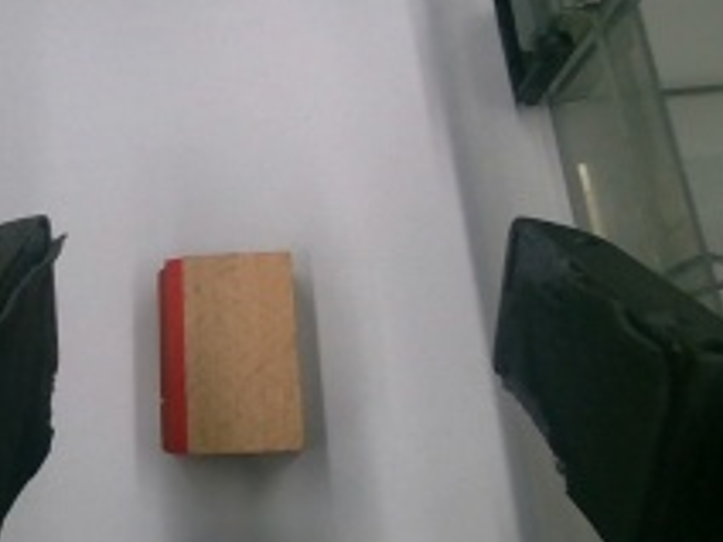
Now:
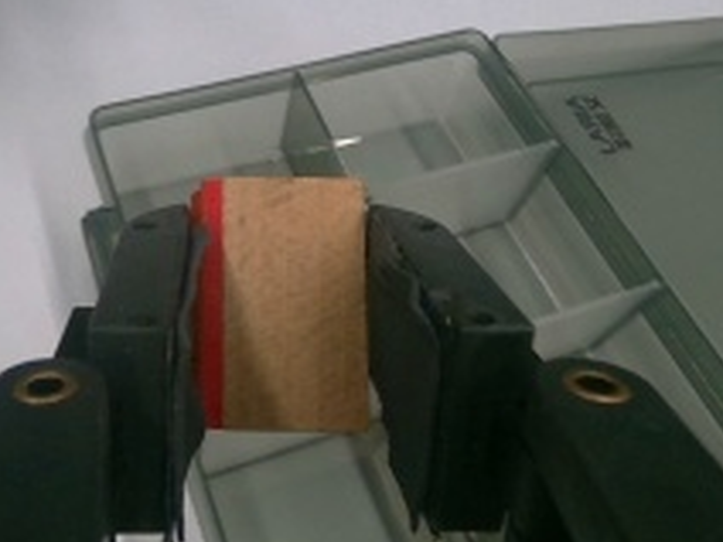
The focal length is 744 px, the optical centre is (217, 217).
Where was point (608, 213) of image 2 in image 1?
out of view
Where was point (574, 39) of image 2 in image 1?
out of view
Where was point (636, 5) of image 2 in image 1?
out of view
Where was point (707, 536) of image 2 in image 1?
on the gripper
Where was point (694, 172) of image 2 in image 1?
out of view
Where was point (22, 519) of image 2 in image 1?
on the gripper
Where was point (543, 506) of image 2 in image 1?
on the gripper
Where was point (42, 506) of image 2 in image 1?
on the gripper
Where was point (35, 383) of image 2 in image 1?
on the gripper
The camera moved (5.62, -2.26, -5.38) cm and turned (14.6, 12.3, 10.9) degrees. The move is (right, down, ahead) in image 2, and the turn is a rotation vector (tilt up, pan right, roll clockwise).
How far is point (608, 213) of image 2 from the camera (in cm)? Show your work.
In image 1: out of view, so can't triangulate
Depth: about 20.2 cm
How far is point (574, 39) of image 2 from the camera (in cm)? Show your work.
In image 1: out of view, so can't triangulate
Depth: about 26.7 cm
